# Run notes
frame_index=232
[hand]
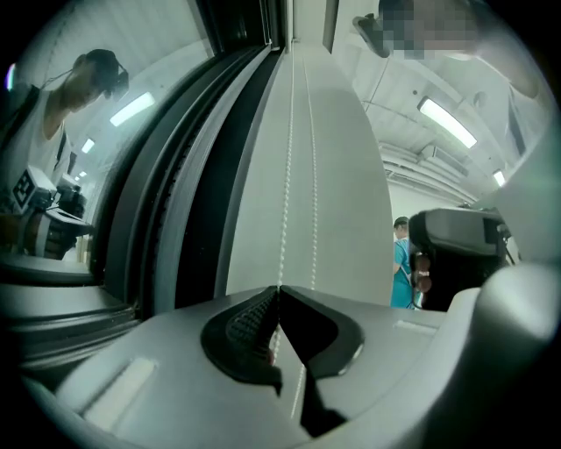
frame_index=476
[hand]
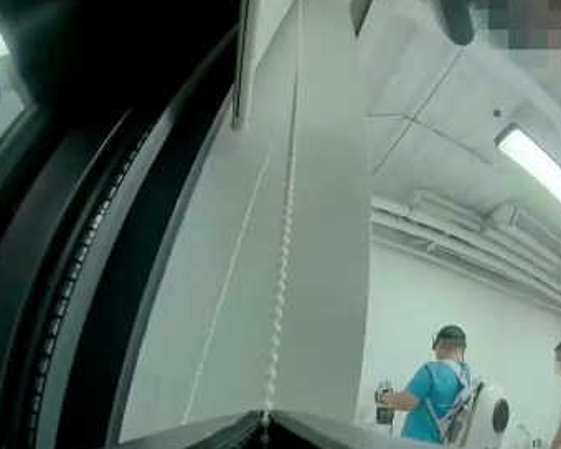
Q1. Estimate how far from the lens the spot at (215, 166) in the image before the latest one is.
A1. Around 15.5 cm

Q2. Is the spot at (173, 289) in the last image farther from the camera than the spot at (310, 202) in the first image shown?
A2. Yes

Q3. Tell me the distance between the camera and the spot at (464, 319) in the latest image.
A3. Around 211.4 cm

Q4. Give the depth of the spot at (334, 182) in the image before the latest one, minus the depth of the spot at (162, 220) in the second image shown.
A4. -5.5 cm

